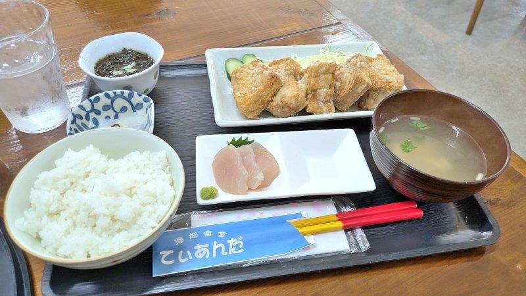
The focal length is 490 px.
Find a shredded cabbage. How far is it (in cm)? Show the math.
Pixel: (326, 55)
Endpoints: (256, 58), (371, 49)
Size in the image = √((371 − 256)² + (58 − 49)²) = 115 px
Actual size ≈ 14.6 cm
Distance from the camera = focal length × actual size / size in the image = 490 × 14.6 / 115 = 62.2 cm
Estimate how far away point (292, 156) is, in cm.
49.9
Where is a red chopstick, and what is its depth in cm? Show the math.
Pixel: (355, 214)
Endpoints: (293, 224), (415, 203)
Size in the image = √((415 − 293)² + (224 − 203)²) = 124 px
Actual size ≈ 11.1 cm
Distance from the camera = focal length × actual size / size in the image = 490 × 11.1 / 124 = 43.9 cm
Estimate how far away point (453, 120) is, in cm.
48.3
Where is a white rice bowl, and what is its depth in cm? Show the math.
Pixel: (97, 202)
Endpoints: (17, 227), (171, 179)
Size in the image = √((171 − 17)² + (227 − 179)²) = 161 px
Actual size ≈ 12.8 cm
Distance from the camera = focal length × actual size / size in the image = 490 × 12.8 / 161 = 39.0 cm
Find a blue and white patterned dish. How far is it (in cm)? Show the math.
Pixel: (112, 112)
Endpoints: (68, 118), (152, 107)
Size in the image = √((152 − 68)² + (118 − 107)²) = 85 px
Actual size ≈ 8.7 cm
Distance from the camera = focal length × actual size / size in the image = 490 × 8.7 / 85 = 50.2 cm
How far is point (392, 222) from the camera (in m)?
0.451
